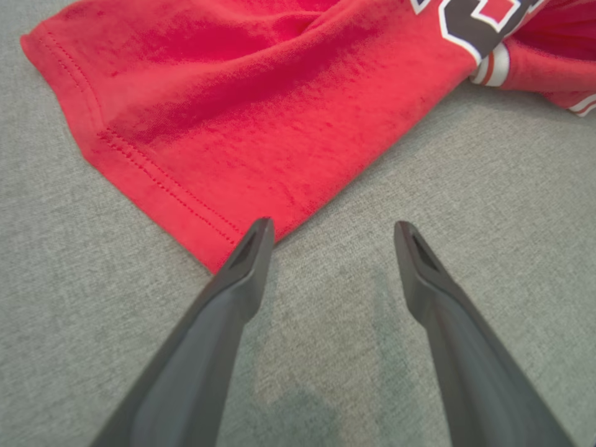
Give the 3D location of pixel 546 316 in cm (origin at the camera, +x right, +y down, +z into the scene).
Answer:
(11.5, 4.3, 12.9)

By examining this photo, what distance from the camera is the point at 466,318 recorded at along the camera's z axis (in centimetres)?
6.2

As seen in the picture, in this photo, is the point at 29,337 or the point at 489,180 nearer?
the point at 29,337

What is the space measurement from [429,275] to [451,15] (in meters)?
0.131

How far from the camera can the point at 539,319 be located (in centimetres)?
12.8

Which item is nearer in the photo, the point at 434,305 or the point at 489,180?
the point at 434,305

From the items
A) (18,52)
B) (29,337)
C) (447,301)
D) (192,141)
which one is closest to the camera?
(447,301)

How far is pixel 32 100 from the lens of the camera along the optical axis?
0.478 feet

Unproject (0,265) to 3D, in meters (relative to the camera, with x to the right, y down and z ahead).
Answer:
(-0.104, 0.015, 0.110)

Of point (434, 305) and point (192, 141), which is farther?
point (192, 141)

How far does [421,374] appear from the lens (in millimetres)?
112

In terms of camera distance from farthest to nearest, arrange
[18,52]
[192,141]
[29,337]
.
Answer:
[18,52] → [192,141] → [29,337]

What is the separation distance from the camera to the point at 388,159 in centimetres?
14.7

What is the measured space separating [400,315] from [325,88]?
109 mm

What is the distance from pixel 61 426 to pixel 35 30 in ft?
0.590

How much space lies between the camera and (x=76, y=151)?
13.3cm

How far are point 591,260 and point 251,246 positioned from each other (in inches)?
7.05

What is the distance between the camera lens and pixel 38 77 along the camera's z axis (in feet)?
0.504

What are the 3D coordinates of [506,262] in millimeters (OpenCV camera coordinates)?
(99, 19, 135)

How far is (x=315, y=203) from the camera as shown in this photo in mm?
129

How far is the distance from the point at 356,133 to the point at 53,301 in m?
0.134

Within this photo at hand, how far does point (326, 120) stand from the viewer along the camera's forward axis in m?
0.142

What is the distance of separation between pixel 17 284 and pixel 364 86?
0.524ft
